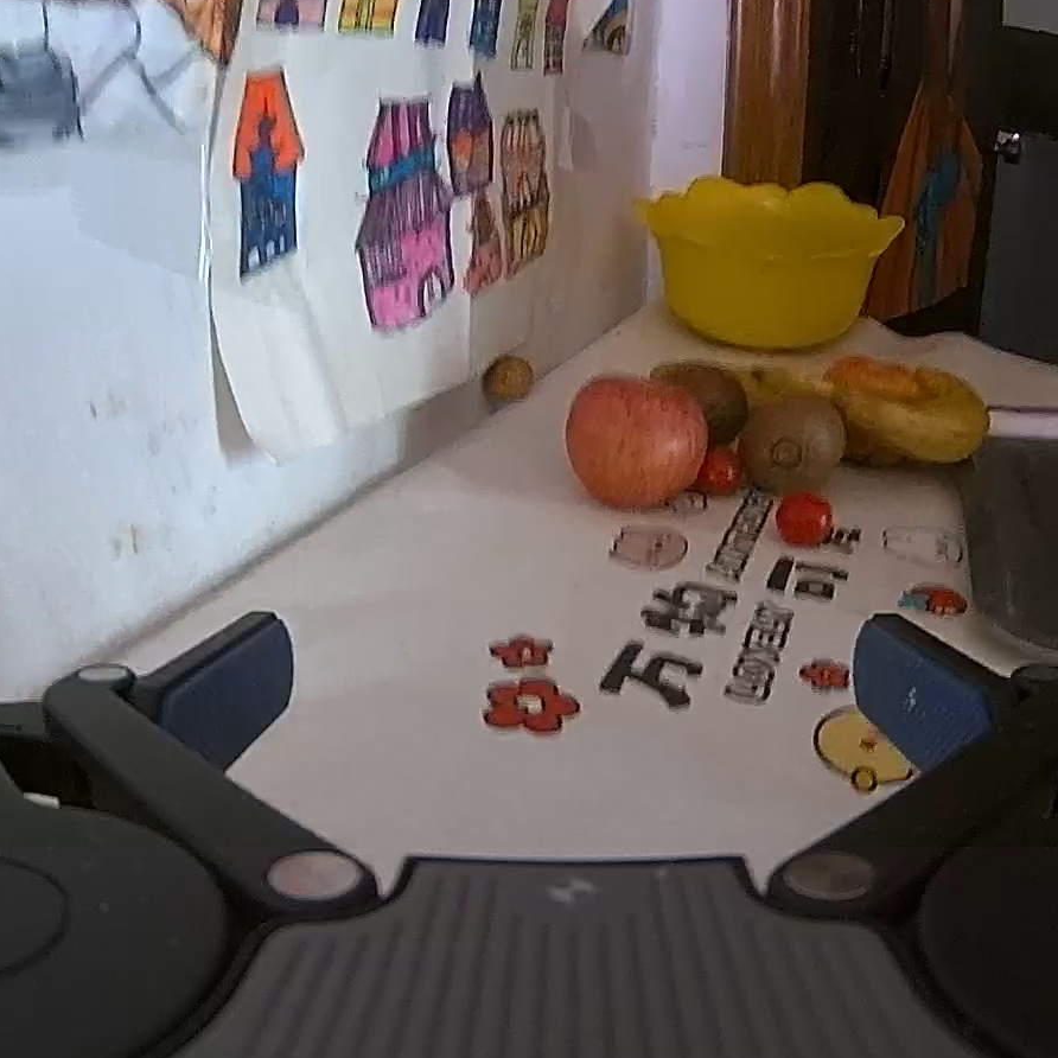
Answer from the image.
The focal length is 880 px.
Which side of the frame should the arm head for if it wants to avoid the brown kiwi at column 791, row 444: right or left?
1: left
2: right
1: left

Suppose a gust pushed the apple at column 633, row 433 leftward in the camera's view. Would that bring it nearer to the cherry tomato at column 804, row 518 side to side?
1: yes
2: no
2: no

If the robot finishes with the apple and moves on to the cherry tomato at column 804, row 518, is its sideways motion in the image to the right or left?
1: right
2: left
1: right

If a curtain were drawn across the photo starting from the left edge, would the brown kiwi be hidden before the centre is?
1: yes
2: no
2: no

